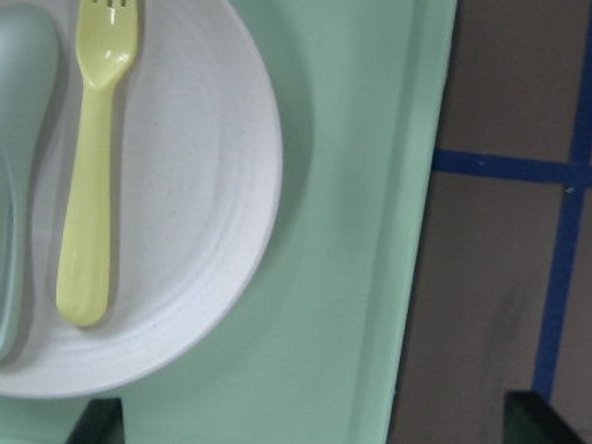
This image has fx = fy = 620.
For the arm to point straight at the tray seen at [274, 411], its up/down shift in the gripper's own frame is 49 millimetres down.
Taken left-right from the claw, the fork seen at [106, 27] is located 73 millimetres left.
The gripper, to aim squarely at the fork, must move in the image up.
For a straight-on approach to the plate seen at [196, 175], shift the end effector 40 millimetres left and 52 millimetres up.
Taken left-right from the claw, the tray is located 8 millimetres left.
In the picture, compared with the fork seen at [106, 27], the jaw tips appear lower.
